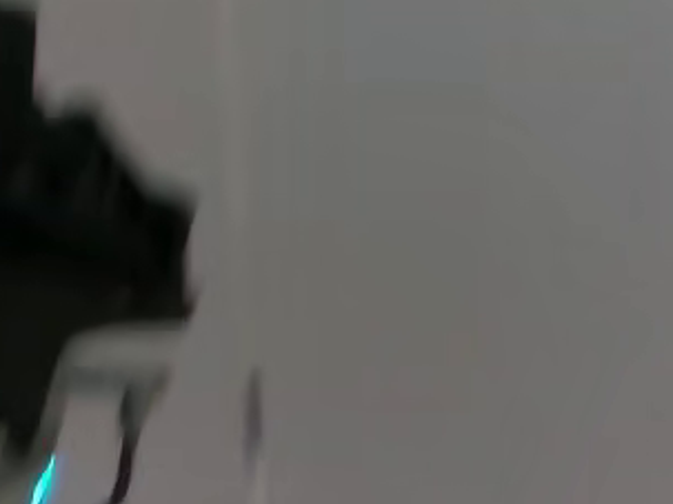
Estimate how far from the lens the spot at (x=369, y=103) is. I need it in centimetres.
About 78.6 centimetres.
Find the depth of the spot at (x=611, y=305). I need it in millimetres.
About 812 millimetres.
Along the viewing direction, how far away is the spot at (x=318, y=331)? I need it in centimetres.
About 78.2 centimetres.
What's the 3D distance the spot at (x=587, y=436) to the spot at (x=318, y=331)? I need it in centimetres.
About 17.8 centimetres.
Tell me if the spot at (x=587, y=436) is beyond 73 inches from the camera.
No.
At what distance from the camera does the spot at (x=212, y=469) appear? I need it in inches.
About 30.5 inches.
